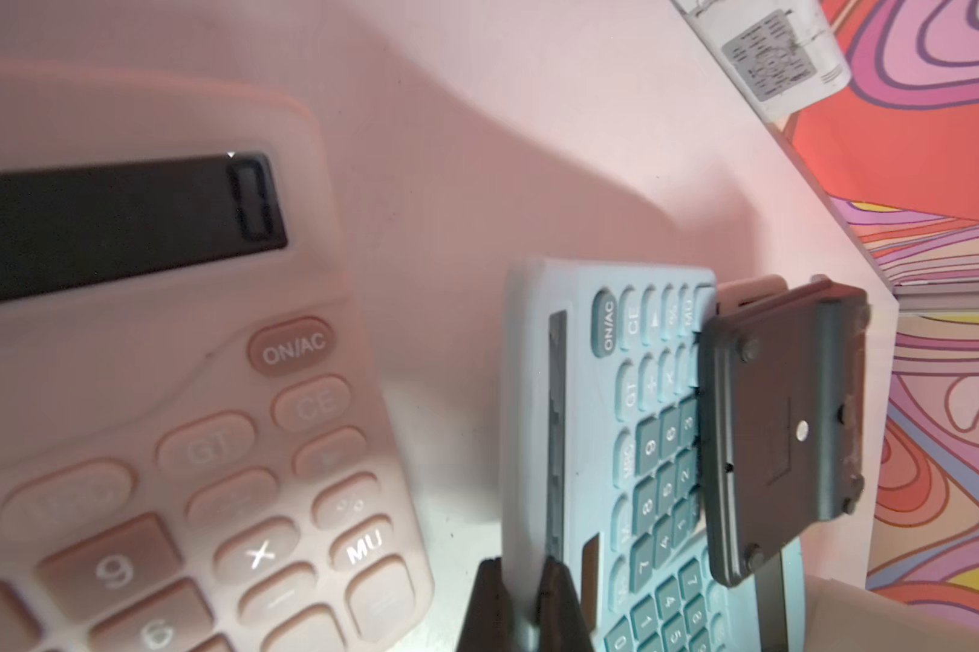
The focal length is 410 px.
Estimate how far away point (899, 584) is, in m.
0.553
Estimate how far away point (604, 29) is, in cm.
18.5
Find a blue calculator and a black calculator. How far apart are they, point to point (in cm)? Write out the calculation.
Blue calculator: pixel (569, 439), depth ~ 10.3 cm
Black calculator: pixel (781, 439), depth ~ 18.9 cm
Difference in the image plane ~ 11.0 cm
Depth difference = 18.9 - 10.3 = 8.6 cm
Total distance = sqrt(difference in the image plane**2 + depth difference**2) = sqrt(11.0**2 + 8.6**2) = 14.0 cm
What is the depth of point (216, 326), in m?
0.082
